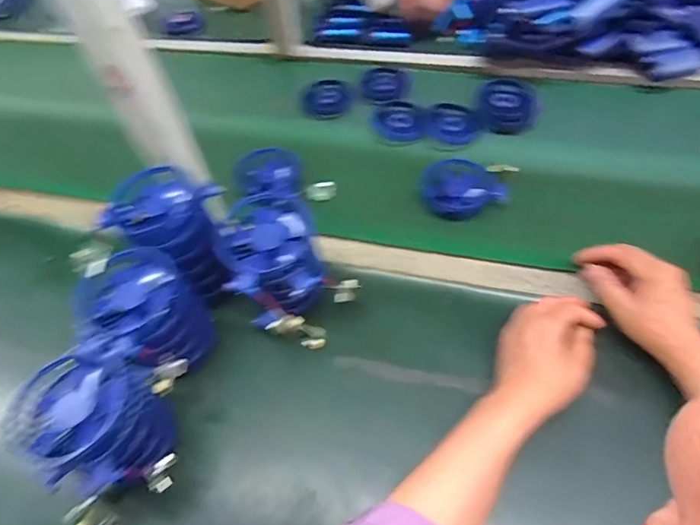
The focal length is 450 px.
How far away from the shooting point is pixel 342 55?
0.81 metres

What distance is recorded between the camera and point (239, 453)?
17.29 inches

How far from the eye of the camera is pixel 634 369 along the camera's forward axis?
446 mm

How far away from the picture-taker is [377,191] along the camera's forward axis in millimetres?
621

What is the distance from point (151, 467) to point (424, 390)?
26.7 cm

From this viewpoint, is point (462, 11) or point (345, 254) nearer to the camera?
point (345, 254)

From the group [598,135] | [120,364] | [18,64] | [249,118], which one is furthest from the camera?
[18,64]

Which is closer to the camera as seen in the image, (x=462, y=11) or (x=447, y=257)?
(x=447, y=257)

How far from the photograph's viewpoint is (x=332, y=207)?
608 mm

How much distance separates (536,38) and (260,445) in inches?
28.38

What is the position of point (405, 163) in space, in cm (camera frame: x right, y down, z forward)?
(7.8, -14.1, 64.8)

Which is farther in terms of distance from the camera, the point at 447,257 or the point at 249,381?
the point at 447,257

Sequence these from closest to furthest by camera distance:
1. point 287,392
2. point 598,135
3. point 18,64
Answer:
point 287,392 → point 598,135 → point 18,64

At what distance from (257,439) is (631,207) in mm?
524

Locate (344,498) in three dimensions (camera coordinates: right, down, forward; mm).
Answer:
(-6, 221, 420)

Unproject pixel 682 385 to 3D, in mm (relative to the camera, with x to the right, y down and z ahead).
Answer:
(309, 115, 428)

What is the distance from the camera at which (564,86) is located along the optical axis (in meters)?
0.72

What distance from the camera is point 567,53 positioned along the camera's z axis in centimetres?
73.8

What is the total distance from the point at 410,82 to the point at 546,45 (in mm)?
220

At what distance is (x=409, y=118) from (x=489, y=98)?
12.7 centimetres

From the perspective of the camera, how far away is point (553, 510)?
415 mm

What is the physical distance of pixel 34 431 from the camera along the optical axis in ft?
1.11

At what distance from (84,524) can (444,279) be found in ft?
1.39
